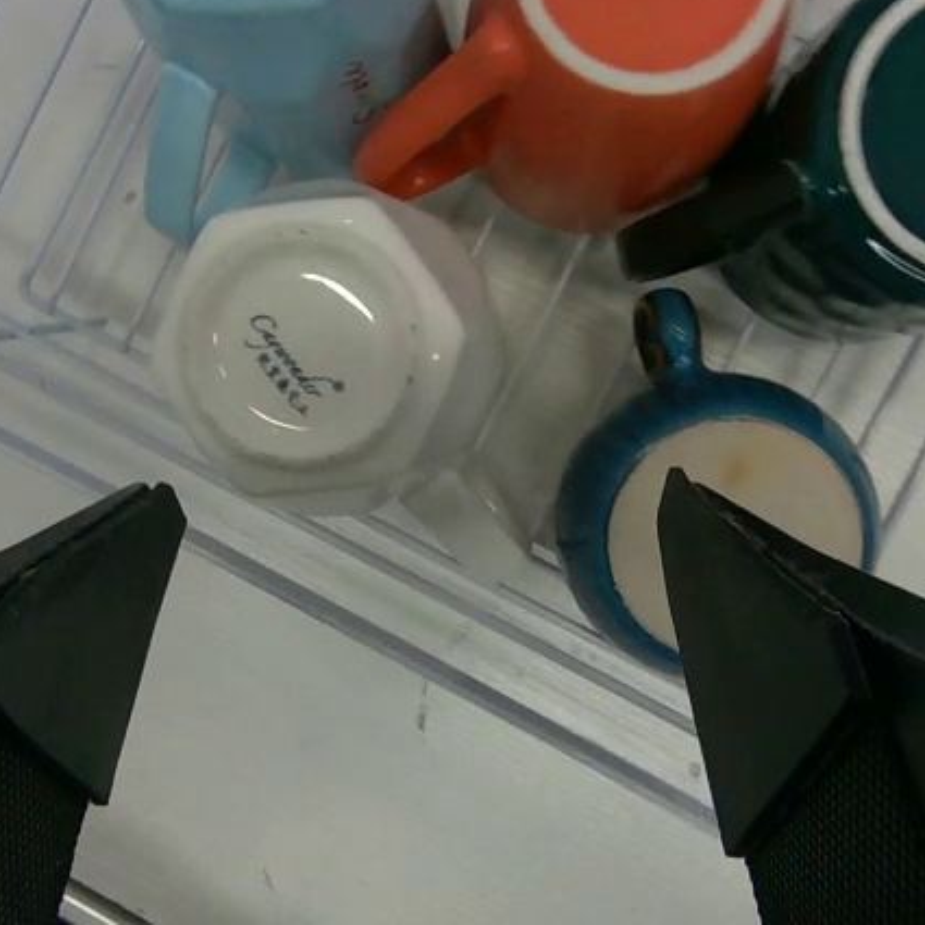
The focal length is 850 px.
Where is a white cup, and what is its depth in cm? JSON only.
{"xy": [331, 338], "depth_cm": 16.1}
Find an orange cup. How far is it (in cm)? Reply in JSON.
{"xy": [610, 66], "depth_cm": 16.9}
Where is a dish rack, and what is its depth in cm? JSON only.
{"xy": [11, 260], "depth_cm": 30.6}
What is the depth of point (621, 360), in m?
0.291
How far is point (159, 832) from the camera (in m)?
0.299
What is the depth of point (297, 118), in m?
0.201
